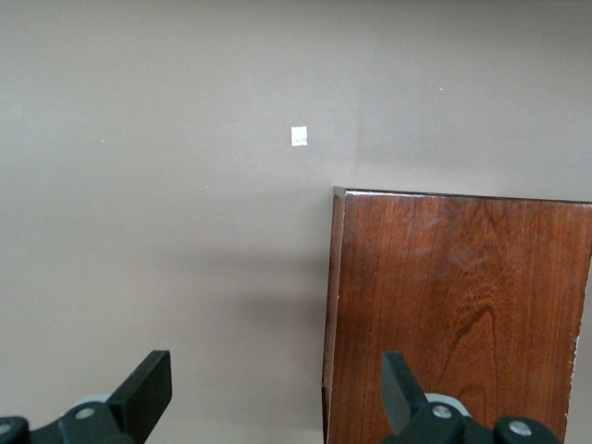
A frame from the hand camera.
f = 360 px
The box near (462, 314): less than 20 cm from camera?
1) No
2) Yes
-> 1
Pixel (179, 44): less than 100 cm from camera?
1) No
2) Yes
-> 2
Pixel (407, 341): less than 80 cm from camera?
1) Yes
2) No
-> 1
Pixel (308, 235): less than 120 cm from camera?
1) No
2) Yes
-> 2
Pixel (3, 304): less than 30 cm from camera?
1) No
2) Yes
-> 1
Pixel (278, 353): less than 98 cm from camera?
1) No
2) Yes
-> 2
